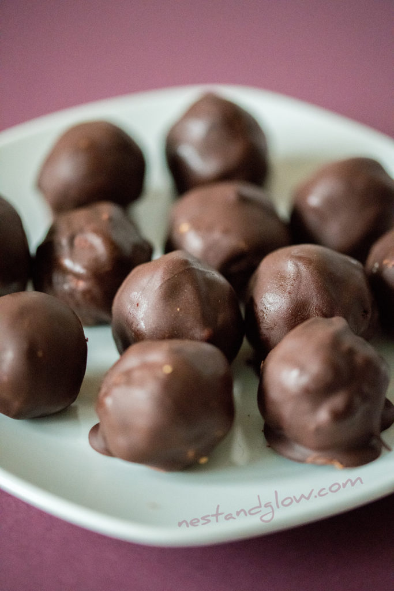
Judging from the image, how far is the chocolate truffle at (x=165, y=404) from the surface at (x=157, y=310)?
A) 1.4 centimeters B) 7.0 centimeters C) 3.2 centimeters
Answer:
C)
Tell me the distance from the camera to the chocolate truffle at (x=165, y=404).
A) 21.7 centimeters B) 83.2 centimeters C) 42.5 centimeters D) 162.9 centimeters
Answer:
A)
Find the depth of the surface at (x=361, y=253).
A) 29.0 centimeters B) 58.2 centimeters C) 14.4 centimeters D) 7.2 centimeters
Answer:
A)
